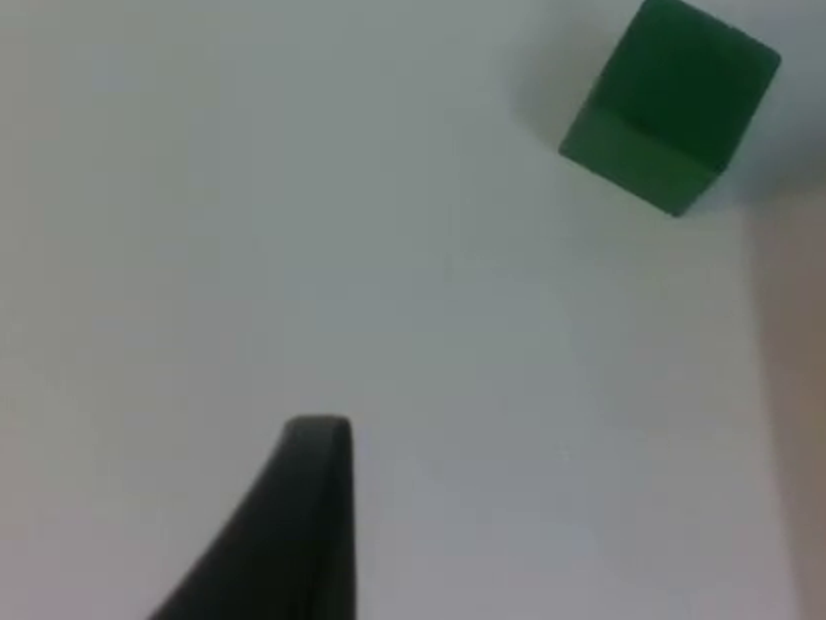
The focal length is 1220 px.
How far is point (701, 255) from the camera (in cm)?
42.8
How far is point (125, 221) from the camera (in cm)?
41.7
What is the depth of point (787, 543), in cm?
39.5
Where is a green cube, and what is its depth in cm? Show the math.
Position in the image: (667, 115)
Opposite edges: (625, 189), (717, 21)
Apparent size = √((717 - 625)² + (189 - 21)²) = 192 px
Physical size ≈ 6.6 cm
Distance = focal length × physical size / apparent size = 1220 × 6.6 / 192 = 41.9 cm
